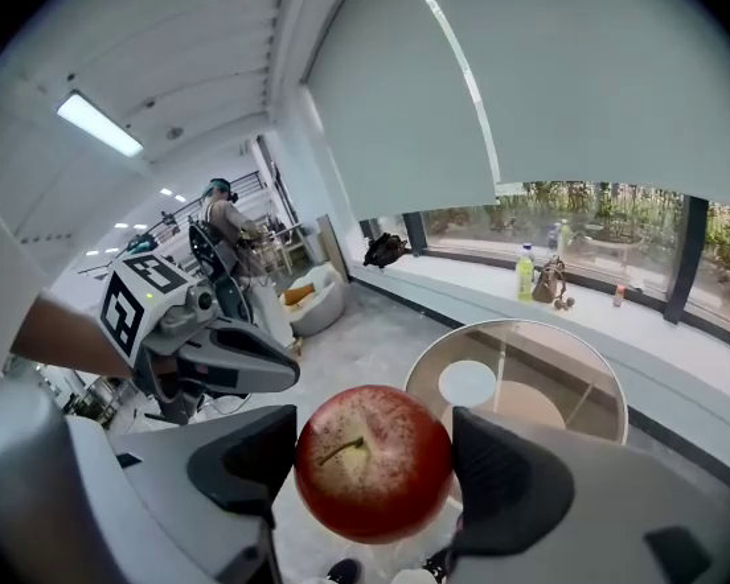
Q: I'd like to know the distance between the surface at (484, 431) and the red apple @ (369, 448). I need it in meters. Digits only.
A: 0.04
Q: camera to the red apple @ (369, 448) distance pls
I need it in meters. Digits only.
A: 0.06
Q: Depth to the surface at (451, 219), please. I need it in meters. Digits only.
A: 1.49
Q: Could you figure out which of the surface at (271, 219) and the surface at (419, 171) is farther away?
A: surface at (271, 219)
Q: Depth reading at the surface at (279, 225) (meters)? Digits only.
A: 7.42
